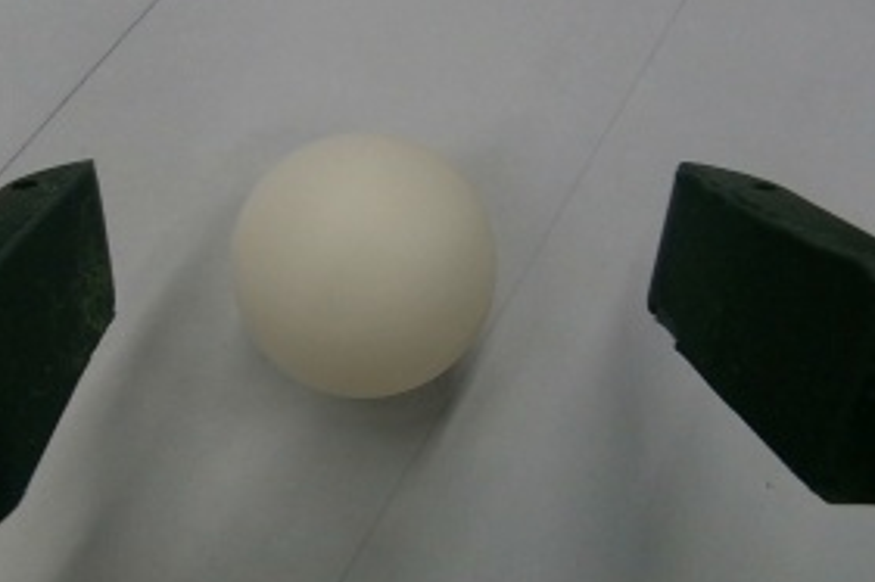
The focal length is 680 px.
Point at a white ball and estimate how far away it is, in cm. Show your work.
Pixel: (365, 247)
Edge pixels: (364, 135), (364, 396)
Size in pixels = 396 - 135 = 261 px
Actual size: about 3.8 cm
Distance from the camera = focal length * actual size / size in pixels = 680 * 3.8 / 261 = 9.9 cm
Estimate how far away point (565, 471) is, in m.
0.12
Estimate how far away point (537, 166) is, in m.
0.13
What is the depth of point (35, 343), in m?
0.08
